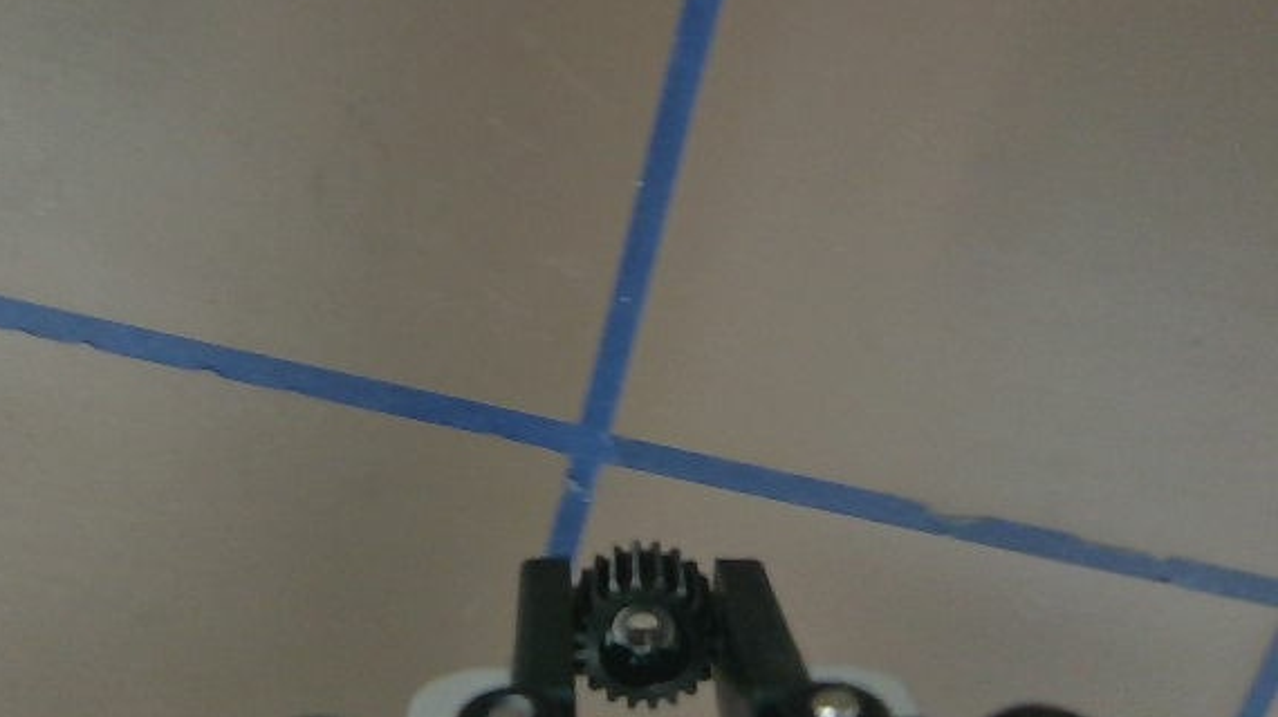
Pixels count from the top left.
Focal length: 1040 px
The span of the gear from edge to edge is 1.8 cm.
